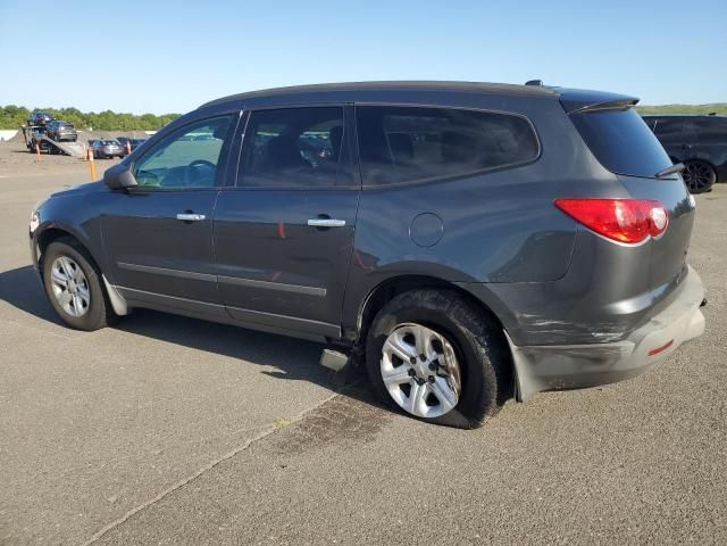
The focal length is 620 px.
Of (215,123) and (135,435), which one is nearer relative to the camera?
(135,435)

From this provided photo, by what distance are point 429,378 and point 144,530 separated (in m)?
1.60

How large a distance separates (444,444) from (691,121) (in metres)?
13.4

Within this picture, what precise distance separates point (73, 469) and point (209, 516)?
33.6 inches

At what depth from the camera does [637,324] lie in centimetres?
299

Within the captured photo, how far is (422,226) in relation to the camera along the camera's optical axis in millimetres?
3223

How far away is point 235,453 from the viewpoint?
124 inches

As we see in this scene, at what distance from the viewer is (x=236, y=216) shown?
3.90 metres

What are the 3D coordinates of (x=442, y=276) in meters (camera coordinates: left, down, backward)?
(-0.41, 0.02, -3.18)

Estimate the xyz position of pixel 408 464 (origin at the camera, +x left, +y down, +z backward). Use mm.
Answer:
(-220, 939, -3029)

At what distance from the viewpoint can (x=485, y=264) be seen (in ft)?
10.1

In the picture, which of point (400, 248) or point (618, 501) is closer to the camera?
point (618, 501)

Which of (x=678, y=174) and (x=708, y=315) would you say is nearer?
(x=678, y=174)

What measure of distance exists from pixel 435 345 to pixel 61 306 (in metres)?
3.41

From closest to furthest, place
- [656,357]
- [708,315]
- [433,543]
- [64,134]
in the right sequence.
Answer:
[433,543] < [656,357] < [708,315] < [64,134]

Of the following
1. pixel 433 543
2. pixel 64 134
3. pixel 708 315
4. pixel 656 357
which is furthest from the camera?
pixel 64 134

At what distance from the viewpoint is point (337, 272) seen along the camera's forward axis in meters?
3.54

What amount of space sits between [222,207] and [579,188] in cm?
221

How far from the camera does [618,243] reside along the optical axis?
9.34ft

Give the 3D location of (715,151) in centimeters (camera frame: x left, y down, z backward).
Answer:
(-784, -270, -1378)

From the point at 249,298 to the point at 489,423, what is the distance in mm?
1677

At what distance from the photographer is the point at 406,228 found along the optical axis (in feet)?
10.7

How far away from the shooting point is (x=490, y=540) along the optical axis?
2.46m
